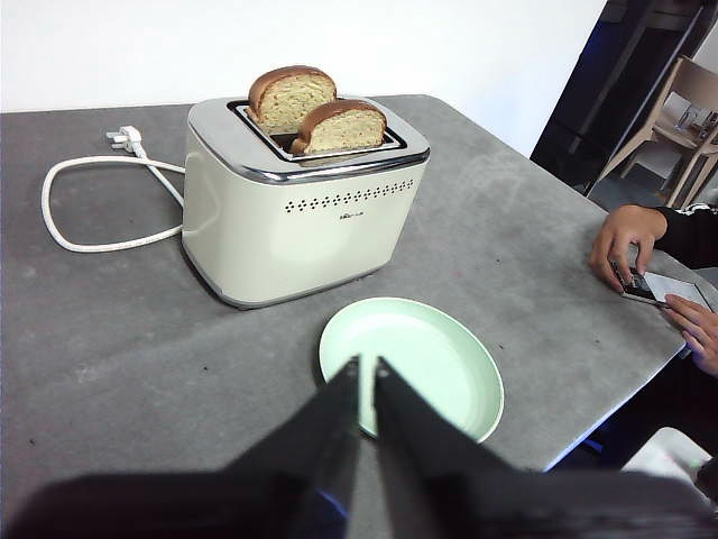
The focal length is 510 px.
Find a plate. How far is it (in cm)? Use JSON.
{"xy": [430, 348], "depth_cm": 58.2}
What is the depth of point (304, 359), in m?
0.529
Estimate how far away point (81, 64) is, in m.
0.749
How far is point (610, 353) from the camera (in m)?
0.674
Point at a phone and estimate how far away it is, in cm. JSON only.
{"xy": [649, 286], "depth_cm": 82.3}
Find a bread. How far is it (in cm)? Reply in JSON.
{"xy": [283, 96], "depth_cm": 51.6}
